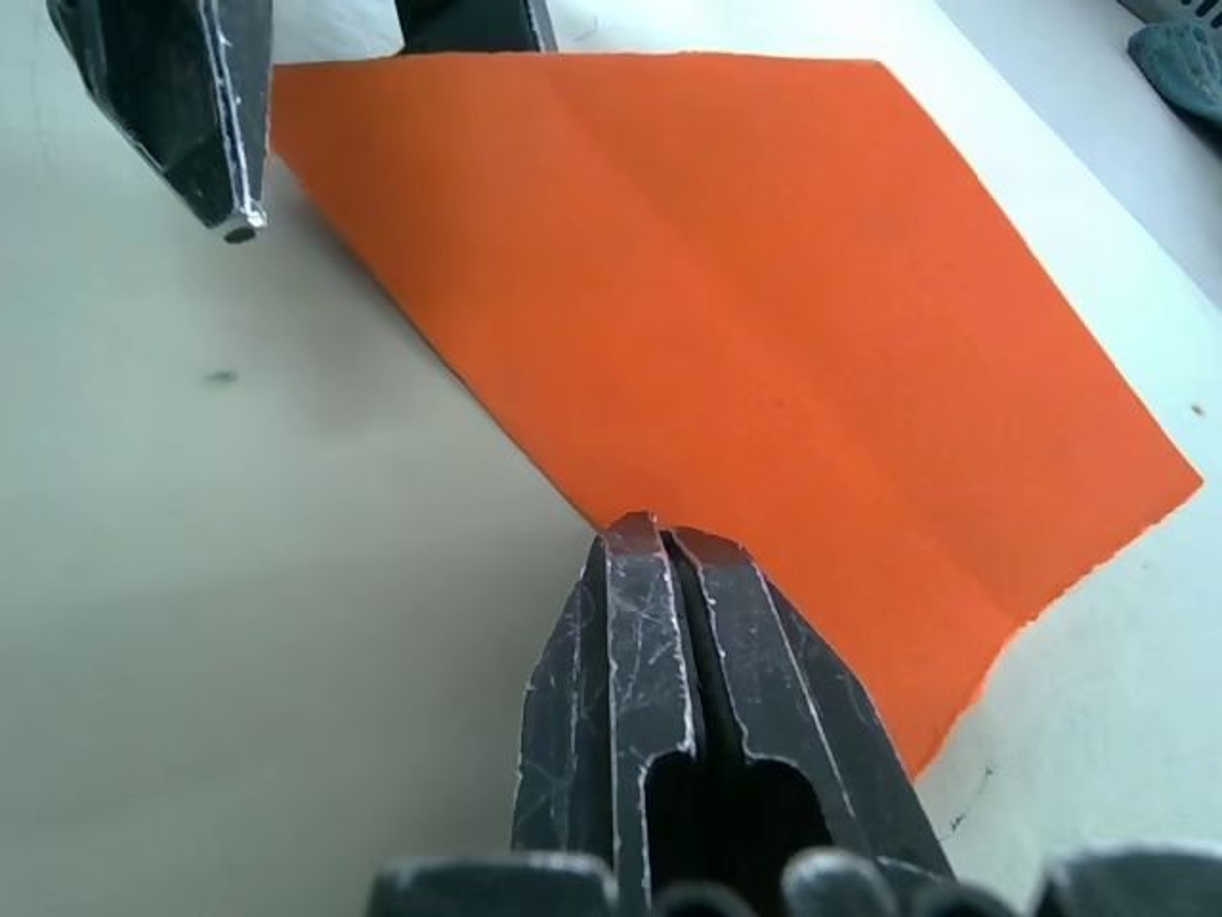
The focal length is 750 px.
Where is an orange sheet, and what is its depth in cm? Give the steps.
Position in the image: (728, 287)
Endpoints: (521, 55), (1027, 620)
Apparent span = sqrt((1027 - 521)^2 + (620 - 55)^2) = 758 px
Physical span: about 12.5 cm
Distance from the camera = focal length * physical span / apparent span = 750 * 12.5 / 758 = 12.4 cm
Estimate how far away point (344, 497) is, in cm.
10.0
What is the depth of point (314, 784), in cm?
8.2
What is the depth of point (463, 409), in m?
0.114
